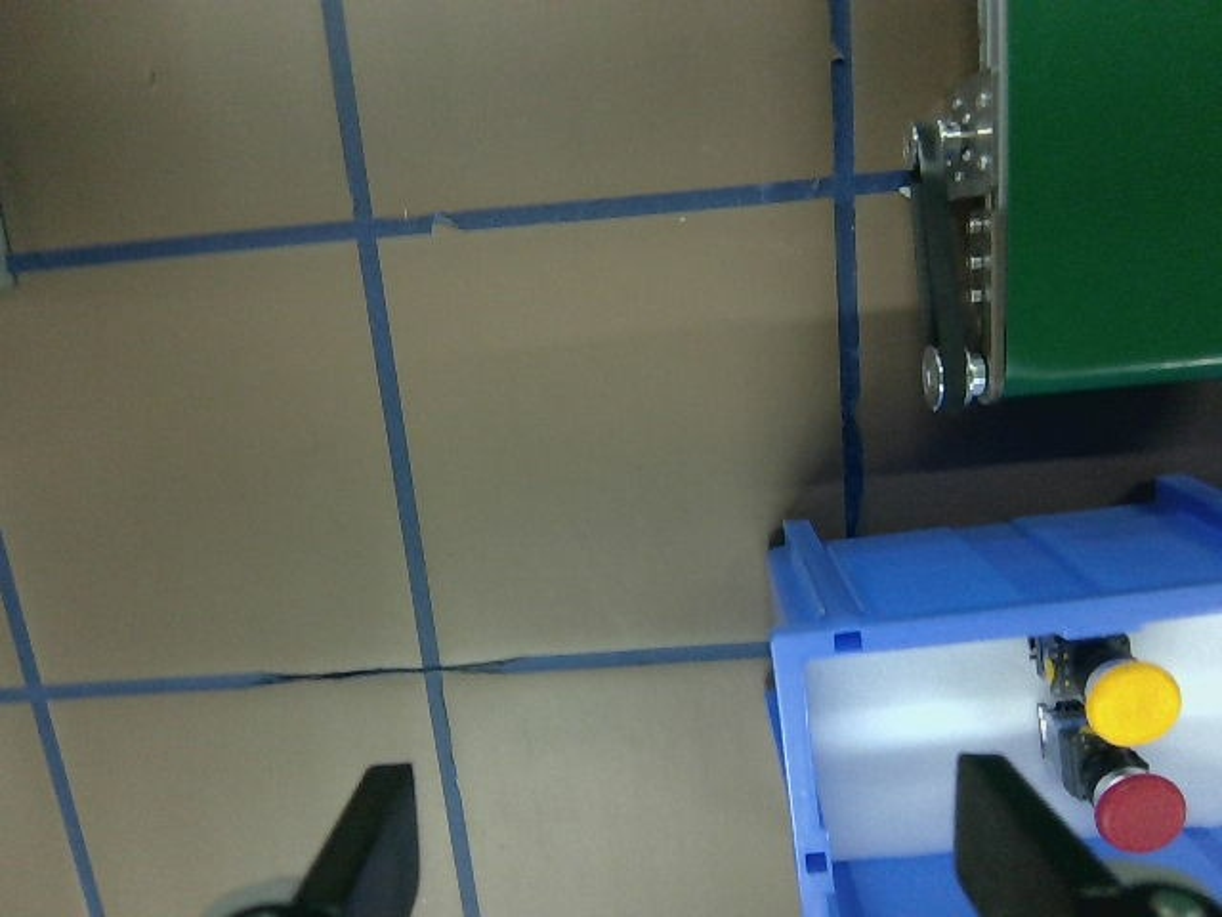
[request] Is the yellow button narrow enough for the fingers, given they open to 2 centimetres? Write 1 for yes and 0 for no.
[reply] 0
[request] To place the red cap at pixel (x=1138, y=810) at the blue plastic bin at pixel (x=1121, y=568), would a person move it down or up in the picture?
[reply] up
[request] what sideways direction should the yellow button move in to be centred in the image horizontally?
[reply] left
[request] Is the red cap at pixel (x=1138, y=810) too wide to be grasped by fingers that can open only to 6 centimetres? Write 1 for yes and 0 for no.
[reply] 0
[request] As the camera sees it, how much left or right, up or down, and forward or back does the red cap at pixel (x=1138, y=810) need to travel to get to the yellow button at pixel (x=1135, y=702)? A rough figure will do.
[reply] left 1 centimetre; up 5 centimetres; back 1 centimetre
